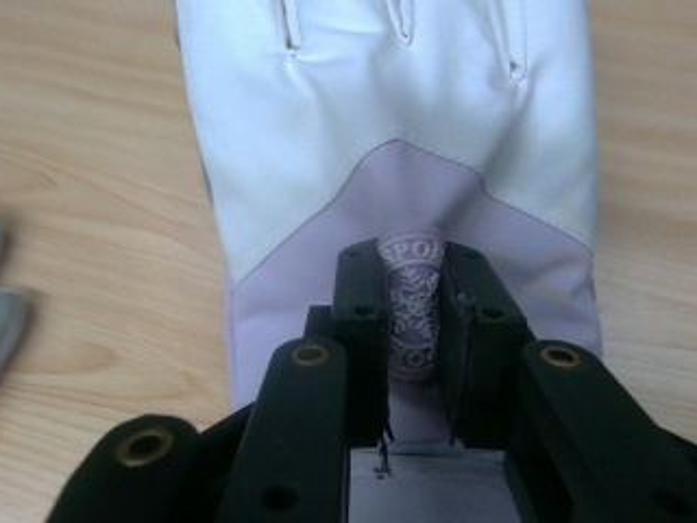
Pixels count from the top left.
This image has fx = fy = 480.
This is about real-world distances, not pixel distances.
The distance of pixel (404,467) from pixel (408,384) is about 0.6 inches.
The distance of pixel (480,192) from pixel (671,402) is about 3.9 inches.
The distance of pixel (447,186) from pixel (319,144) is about 1.2 inches.
